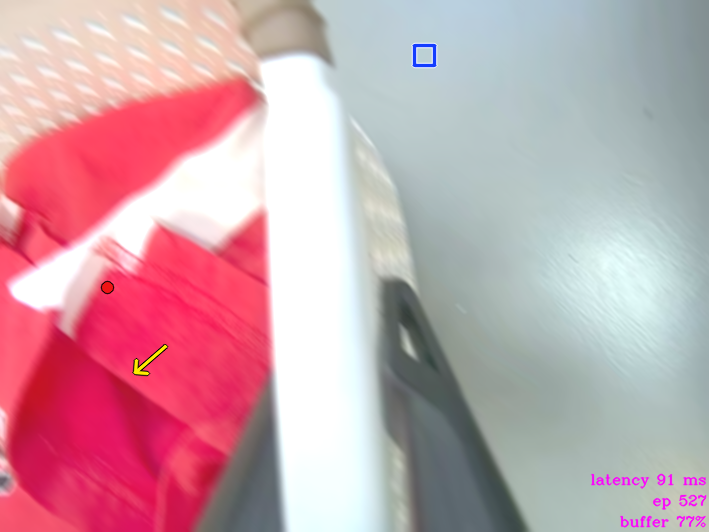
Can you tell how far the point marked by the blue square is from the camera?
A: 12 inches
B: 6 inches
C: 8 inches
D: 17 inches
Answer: C
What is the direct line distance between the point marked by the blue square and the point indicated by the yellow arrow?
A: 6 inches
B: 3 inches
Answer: A
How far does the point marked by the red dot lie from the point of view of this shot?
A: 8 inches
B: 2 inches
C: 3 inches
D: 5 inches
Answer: D
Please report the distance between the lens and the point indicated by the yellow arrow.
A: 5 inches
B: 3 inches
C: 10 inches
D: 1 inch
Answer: A
